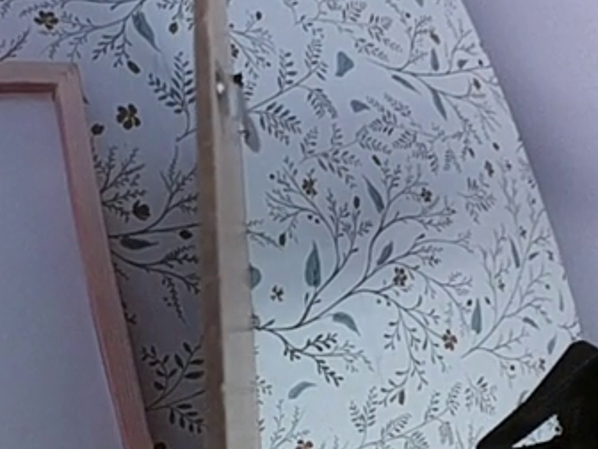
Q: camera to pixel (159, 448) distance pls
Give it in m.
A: about 0.310 metres
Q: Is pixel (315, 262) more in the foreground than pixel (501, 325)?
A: yes
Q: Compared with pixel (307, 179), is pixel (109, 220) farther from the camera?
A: no
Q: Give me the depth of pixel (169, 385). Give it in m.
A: about 0.325 metres
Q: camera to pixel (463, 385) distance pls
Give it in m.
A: about 0.492 metres
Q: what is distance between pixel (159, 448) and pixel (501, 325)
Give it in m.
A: about 0.362 metres
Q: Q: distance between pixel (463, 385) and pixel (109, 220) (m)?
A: about 0.327 metres
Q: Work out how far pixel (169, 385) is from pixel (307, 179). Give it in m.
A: about 0.183 metres
